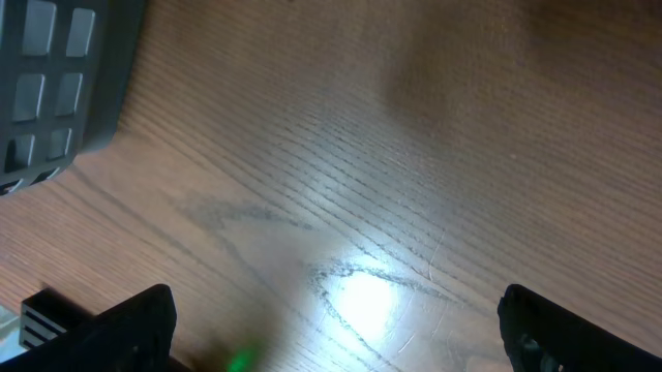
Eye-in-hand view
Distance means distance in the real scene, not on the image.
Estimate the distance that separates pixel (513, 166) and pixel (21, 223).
about 424mm
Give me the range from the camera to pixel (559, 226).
about 191mm
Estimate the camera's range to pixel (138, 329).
about 81mm
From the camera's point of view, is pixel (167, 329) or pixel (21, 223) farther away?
pixel (21, 223)
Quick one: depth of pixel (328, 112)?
about 209mm
